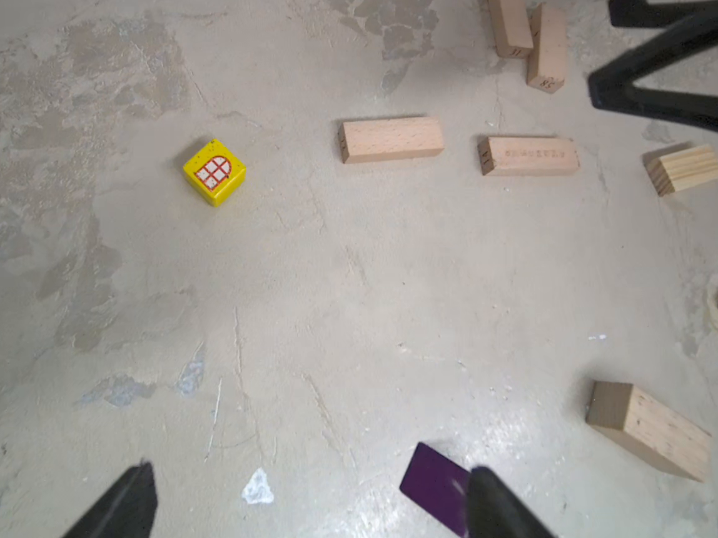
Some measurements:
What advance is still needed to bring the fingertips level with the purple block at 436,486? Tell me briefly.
Still 0.088 m.
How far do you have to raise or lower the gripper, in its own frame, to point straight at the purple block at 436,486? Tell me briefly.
Offset is 0.157 m down.
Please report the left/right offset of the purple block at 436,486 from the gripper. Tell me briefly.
0.075 m to the right, more or less.
